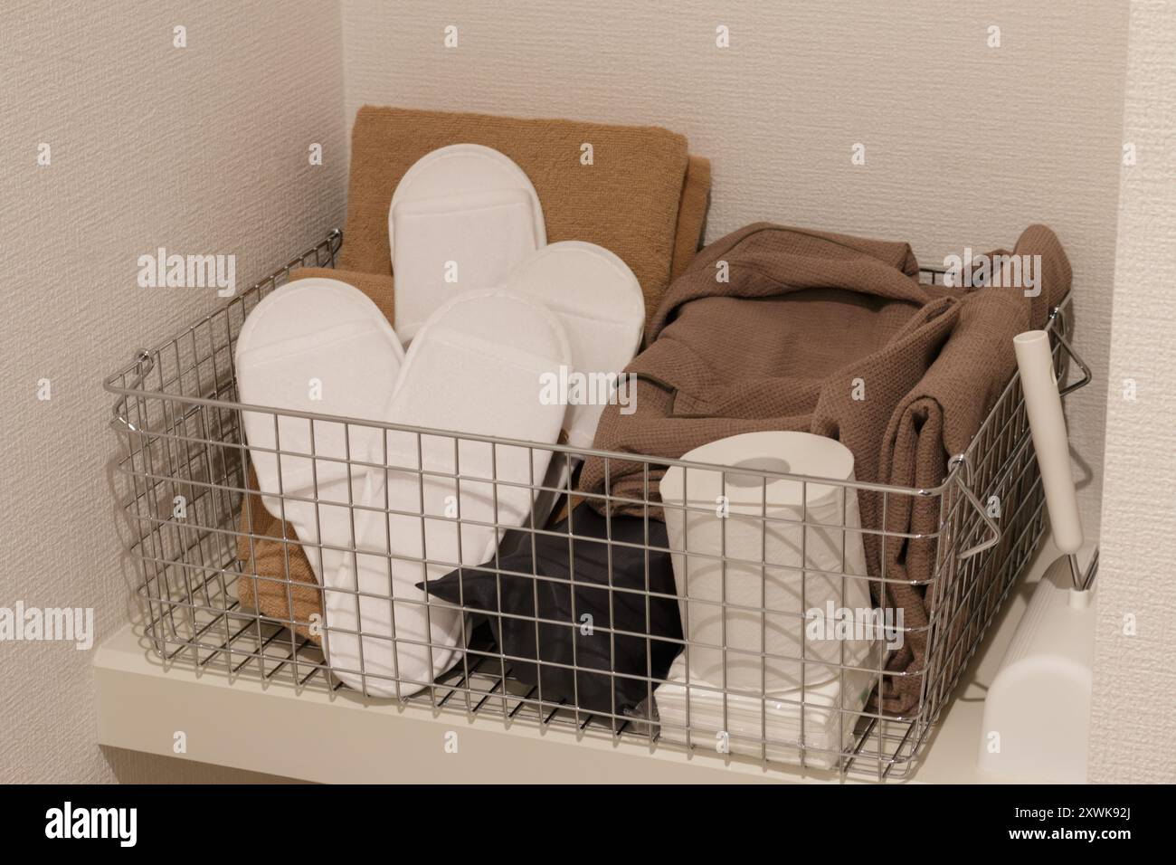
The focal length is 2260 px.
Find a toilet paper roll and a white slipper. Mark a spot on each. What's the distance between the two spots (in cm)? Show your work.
Toilet paper roll: at (769, 562), depth ≈ 101.3 cm
White slipper: at (466, 400), depth ≈ 109.8 cm
Gap in the image plane ≈ 15.9 cm
Depth gap = 109.8 - 101.3 = 8.5 cm
Total distance = √(gap in the image plane² + depth gap²) = √(15.9² + 8.5²) = 18.0 cm
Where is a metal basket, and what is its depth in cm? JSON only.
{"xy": [269, 648], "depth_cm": 116.0}
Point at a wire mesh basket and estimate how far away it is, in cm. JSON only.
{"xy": [529, 605], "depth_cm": 106.8}
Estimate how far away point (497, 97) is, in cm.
131.0
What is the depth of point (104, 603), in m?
1.161
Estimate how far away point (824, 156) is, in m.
1.248
